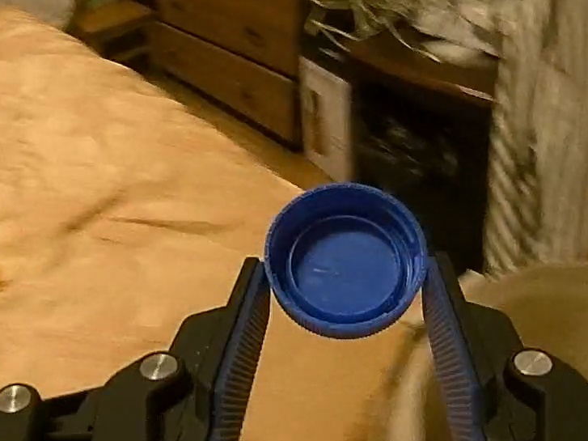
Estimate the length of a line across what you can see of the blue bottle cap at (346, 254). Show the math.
Actual span: about 3.8 cm
Endpoints: (346, 183), (346, 337)
Span in the image = 337 - 183 = 154 px
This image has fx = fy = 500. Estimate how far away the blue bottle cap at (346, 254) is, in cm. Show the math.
Distance from the camera = focal length * actual span / span in the image = 500 * 3.8 / 154 = 12.3 cm
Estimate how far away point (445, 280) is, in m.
0.10
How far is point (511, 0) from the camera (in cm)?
100.1
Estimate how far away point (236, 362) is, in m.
0.08
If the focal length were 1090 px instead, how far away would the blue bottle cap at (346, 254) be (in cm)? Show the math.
Distance from the camera = focal length * actual span / span in the image = 1090 * 3.8 / 154 = 26.9 cm
